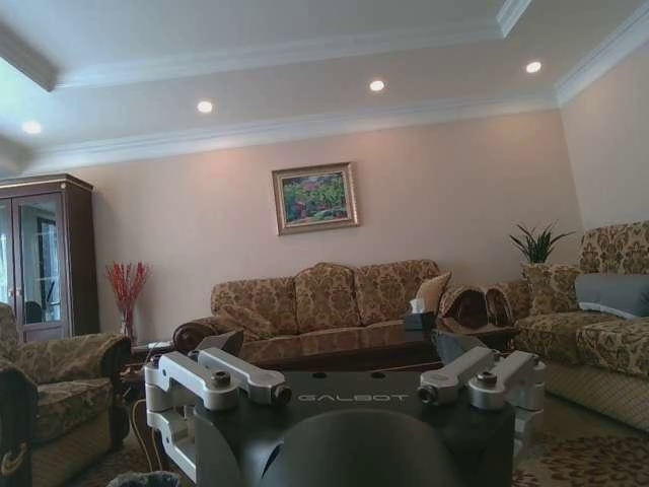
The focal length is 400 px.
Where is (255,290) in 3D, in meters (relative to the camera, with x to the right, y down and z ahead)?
(-0.574, 0.394, 3.567)

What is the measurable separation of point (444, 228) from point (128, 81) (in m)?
3.051

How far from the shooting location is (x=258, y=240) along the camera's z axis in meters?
3.913

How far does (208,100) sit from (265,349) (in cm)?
241.4

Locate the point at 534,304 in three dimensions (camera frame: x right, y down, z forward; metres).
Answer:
(1.353, 0.364, 2.472)

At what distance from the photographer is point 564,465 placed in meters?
1.503

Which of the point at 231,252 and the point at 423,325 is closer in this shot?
the point at 423,325

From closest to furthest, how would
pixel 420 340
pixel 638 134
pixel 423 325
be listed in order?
pixel 420 340, pixel 423 325, pixel 638 134

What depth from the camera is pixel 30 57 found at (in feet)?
9.097

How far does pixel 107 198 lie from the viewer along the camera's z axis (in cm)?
397.2

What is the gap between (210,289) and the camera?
3.857 meters

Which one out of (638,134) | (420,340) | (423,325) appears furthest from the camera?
(638,134)

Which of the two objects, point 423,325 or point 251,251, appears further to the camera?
point 251,251

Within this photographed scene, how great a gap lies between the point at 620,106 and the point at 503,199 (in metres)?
1.181

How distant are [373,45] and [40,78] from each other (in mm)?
2494

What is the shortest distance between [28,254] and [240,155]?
2119 millimetres

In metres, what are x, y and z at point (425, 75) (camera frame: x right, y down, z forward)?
(0.947, -1.526, 3.516)

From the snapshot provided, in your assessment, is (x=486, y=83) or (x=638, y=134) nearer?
(x=638, y=134)

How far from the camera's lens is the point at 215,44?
2.911 m

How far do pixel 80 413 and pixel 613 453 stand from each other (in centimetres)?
233.2

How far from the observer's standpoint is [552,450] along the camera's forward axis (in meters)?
1.637

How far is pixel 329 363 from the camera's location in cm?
169.9

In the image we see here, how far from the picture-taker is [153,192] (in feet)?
13.048
